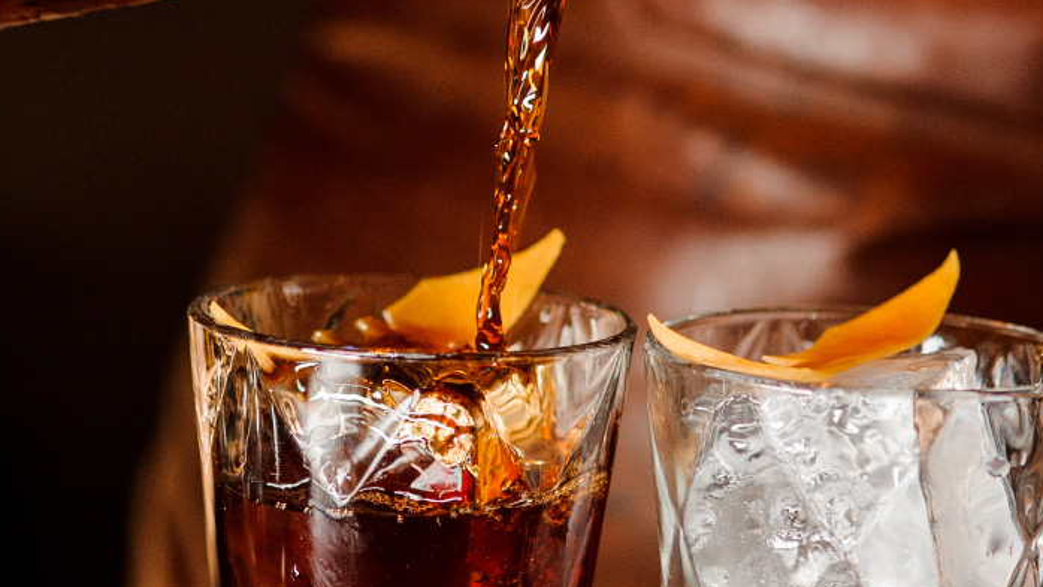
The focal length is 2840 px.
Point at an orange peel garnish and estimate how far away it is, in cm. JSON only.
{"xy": [842, 338], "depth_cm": 56.3}
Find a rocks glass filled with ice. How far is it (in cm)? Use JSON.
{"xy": [401, 532], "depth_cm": 52.3}
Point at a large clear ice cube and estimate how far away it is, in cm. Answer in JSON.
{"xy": [850, 545], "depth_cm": 51.7}
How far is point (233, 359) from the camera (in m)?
0.539
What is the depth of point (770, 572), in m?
0.523
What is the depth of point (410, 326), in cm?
57.7
